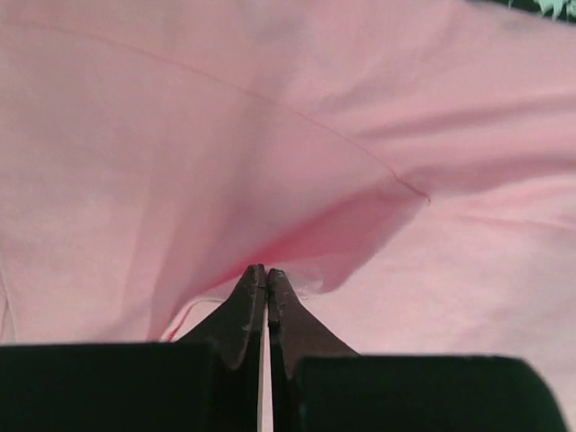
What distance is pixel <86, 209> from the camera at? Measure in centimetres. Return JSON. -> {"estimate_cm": 18.4}
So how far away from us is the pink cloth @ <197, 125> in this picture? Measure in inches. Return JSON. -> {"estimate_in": 7.2}
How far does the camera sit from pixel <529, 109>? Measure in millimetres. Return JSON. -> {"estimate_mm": 221}
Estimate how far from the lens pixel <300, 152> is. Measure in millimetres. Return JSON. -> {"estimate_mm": 198}
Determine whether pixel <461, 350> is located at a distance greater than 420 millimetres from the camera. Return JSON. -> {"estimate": false}
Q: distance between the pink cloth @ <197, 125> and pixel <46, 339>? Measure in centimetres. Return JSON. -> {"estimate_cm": 13.0}
